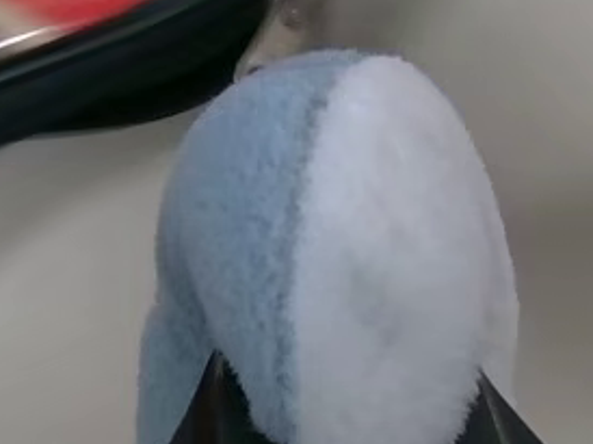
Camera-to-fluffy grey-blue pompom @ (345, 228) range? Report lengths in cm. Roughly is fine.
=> 6
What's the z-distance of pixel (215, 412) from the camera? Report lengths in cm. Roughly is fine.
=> 7
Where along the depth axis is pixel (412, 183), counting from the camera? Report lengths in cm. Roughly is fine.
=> 7
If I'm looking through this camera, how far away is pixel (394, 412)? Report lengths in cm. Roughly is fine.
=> 6
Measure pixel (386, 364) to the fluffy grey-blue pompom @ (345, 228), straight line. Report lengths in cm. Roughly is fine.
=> 1
